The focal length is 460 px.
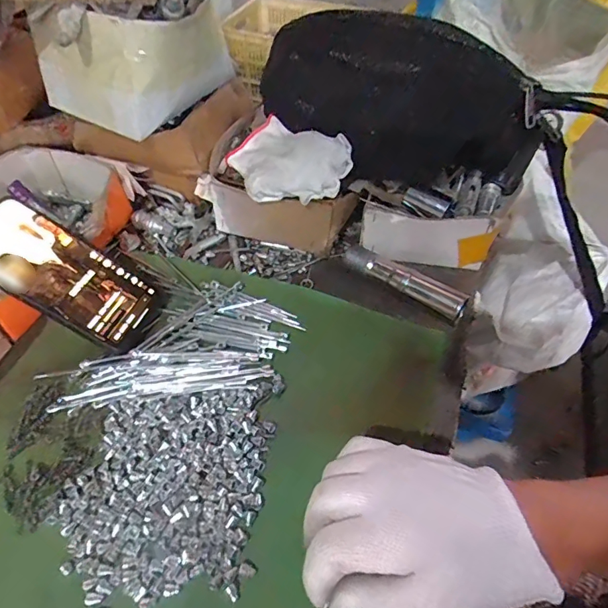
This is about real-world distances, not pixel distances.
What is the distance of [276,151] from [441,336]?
0.222 meters

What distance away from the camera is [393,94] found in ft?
1.469

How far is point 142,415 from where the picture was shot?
1.164 feet

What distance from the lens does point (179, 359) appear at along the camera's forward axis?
1.268 feet

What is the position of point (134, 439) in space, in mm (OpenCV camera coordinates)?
(-127, 102, 342)

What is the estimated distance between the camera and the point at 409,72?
0.419 m

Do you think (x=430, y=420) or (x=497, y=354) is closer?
(x=430, y=420)

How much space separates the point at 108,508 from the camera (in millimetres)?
310

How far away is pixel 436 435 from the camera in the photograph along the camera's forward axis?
13.95 inches

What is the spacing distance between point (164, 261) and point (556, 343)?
0.458m

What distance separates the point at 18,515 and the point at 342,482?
0.228 metres

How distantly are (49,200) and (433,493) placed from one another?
0.503 meters

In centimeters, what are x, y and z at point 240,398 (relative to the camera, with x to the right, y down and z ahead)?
(-5.1, 7.5, 36.4)

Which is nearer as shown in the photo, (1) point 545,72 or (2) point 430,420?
(2) point 430,420

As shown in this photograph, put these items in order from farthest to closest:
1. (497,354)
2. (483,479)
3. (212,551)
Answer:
(497,354)
(212,551)
(483,479)

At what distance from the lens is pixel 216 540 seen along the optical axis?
29.8 cm

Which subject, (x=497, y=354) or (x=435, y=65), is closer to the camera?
(x=435, y=65)

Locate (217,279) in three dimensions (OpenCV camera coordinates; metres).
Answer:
(-0.083, -0.024, 0.441)

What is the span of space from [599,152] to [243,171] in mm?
1076

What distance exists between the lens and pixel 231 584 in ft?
0.925

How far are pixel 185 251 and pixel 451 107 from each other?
0.293m

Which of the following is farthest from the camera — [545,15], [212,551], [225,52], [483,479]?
[545,15]

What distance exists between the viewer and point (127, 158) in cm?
48.4
